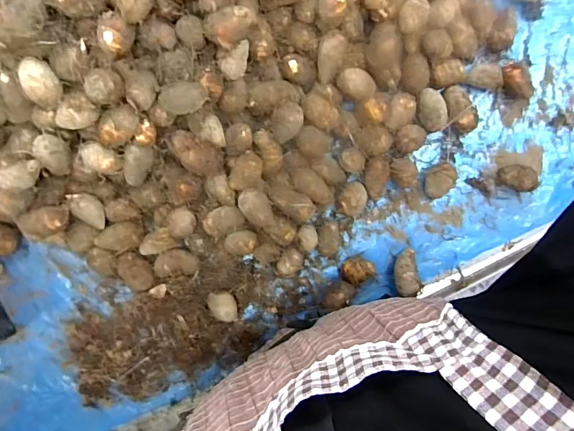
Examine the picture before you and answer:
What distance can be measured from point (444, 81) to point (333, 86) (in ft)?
0.506

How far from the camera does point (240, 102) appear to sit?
0.528 meters

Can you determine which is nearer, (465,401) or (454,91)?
(465,401)

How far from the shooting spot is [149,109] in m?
0.502

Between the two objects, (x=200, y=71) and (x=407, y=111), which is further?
(x=407, y=111)

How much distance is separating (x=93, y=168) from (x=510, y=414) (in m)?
0.496

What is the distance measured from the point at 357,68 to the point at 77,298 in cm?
50.0

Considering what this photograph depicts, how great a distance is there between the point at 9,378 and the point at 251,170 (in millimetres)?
467

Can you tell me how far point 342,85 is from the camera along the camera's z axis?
0.534 meters

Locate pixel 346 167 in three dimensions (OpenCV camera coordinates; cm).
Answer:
(8.2, -6.4, 54.5)

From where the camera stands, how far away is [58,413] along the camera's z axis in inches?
23.85

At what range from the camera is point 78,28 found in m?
0.470

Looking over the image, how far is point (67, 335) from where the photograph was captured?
597 mm

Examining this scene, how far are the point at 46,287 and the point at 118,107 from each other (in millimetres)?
296

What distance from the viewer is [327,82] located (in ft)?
1.768

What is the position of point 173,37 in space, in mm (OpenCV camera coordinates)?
(-122, -194, 464)

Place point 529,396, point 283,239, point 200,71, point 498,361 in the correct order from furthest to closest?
point 283,239 > point 200,71 > point 498,361 > point 529,396

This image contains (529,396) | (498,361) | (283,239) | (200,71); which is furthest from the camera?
(283,239)

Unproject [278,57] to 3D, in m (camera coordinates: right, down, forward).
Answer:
(-0.009, -0.205, 0.540)

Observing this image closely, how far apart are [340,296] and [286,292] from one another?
3.16 inches

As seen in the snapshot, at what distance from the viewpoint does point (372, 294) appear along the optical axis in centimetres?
58.9

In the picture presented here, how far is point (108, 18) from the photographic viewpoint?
0.444 metres

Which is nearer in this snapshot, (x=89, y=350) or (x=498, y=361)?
(x=498, y=361)
